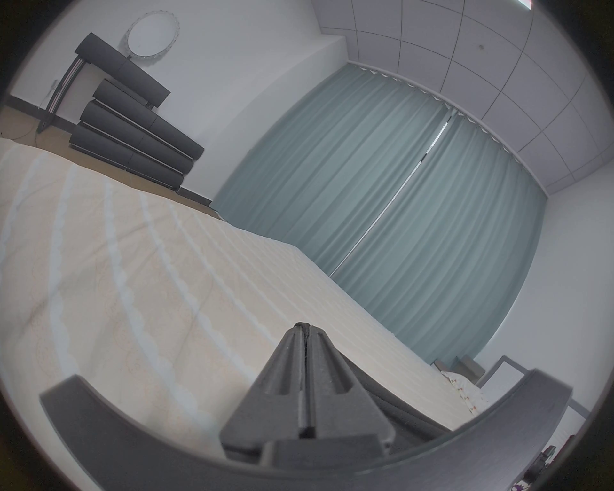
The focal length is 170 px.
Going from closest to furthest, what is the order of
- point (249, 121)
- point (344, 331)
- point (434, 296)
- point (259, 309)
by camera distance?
point (259, 309)
point (344, 331)
point (434, 296)
point (249, 121)

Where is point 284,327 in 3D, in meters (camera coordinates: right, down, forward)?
(-0.039, 0.146, 0.277)

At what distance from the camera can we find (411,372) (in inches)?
18.99

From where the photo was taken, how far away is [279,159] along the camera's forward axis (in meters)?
1.637

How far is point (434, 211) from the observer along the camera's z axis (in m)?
1.201

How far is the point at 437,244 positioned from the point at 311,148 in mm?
1494

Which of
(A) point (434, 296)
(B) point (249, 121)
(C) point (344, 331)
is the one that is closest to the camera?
(C) point (344, 331)

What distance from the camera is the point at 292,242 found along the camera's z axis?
147.9 centimetres

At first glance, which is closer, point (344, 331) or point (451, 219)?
point (344, 331)

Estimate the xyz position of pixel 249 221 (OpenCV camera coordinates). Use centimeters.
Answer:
(-57.6, -24.7, 162.7)

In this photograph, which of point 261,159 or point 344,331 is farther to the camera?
point 261,159

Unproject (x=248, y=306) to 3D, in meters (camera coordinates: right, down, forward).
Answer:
(-0.096, 0.101, 0.256)

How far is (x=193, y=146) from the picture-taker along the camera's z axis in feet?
4.136

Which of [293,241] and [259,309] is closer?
[259,309]

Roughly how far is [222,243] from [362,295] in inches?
46.80

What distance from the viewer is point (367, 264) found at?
1304 mm

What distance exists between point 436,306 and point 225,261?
5.160ft

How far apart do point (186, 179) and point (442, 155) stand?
103.24 inches

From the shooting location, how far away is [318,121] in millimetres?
1554

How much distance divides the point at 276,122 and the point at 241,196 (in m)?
1.016

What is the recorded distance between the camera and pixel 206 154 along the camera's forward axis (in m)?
1.438

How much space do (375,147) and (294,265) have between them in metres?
1.411

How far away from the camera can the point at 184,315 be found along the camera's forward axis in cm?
15.3
